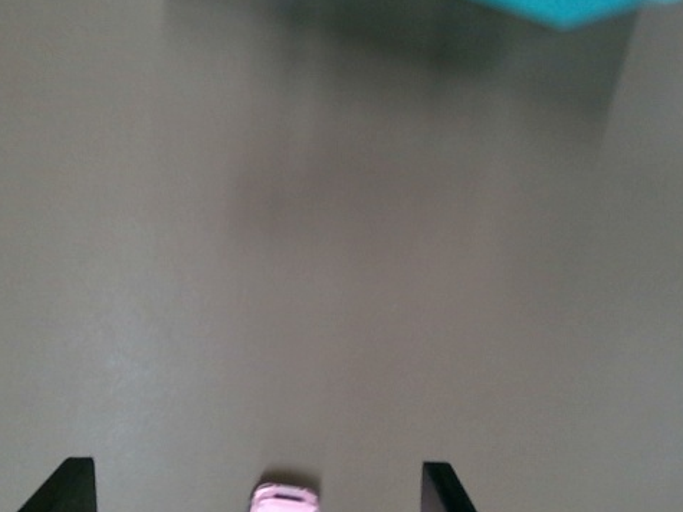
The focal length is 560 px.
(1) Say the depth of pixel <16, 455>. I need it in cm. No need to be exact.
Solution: Around 39 centimetres.
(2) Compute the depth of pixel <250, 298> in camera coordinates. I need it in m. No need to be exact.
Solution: It's roughly 0.40 metres from the lens.
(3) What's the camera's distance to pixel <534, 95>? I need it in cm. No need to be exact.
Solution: Roughly 42 centimetres from the viewpoint.
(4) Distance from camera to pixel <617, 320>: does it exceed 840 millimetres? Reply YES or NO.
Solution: NO
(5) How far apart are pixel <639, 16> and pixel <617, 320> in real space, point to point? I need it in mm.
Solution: Around 231 millimetres.
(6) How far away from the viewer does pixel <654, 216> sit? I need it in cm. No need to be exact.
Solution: Somewhere near 45 centimetres.
